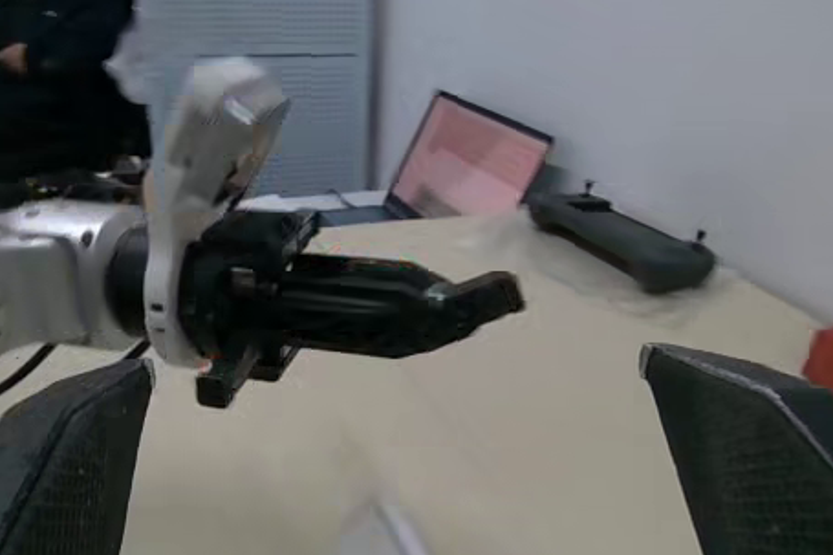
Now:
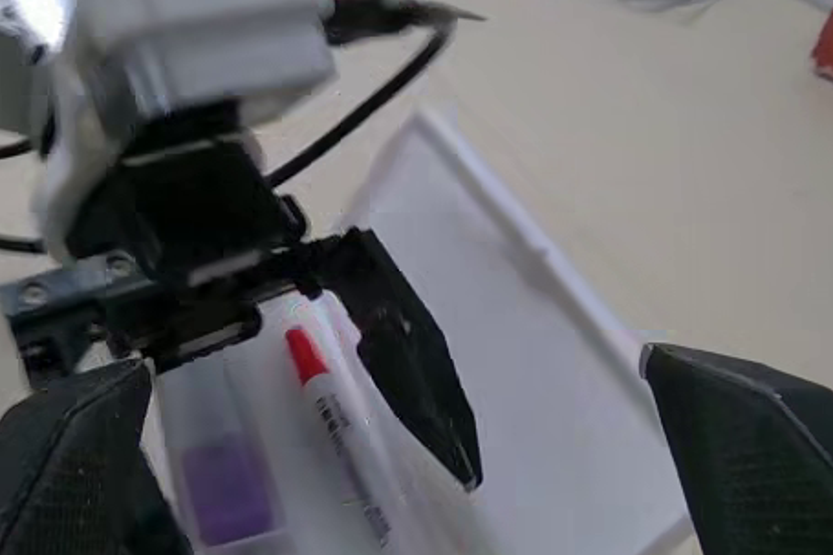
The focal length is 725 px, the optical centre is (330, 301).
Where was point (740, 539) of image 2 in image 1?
on the gripper
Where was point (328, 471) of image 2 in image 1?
out of view
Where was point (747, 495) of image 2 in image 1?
on the gripper
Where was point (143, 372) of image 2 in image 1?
on the gripper
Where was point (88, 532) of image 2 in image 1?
on the gripper
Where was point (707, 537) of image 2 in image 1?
on the gripper
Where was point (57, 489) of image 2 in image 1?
on the gripper
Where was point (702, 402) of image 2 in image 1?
on the gripper
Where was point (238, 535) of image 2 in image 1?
out of view
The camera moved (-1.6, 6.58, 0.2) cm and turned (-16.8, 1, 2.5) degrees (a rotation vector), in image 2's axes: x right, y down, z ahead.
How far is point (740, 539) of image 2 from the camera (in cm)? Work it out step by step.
Same point in image 1: it moves with the camera, so can't triangulate
Estimated depth ≈ 7.9 cm
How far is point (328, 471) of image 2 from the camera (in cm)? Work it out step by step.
Same point in image 1: out of view, so can't triangulate
Estimated depth ≈ 27.6 cm
